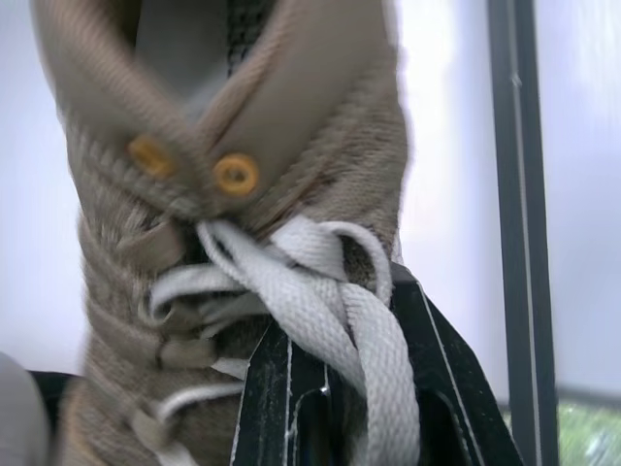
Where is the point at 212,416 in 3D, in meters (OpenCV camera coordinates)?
(-0.022, 0.040, 0.084)

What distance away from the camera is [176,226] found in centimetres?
7.0

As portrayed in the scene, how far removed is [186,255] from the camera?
0.073 metres

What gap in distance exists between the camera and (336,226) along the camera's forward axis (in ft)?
0.225

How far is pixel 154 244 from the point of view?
2.78 inches

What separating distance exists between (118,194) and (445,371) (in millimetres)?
65

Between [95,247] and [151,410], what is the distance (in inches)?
1.51

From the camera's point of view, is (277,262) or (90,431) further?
(90,431)

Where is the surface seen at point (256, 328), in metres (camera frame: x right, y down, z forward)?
(-0.011, 0.019, 0.079)

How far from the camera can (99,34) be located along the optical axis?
63mm

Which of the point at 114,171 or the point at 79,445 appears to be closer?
the point at 114,171

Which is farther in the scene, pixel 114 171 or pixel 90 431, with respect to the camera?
pixel 90 431

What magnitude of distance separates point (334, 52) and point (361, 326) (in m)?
0.049

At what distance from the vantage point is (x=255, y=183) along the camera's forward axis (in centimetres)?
6.8

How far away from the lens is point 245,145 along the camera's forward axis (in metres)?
0.066

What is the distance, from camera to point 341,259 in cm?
6.8

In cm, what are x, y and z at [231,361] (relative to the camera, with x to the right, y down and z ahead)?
(-1.7, 2.7, 8.1)

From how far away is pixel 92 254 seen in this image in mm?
81

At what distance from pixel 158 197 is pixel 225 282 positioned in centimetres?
1.9
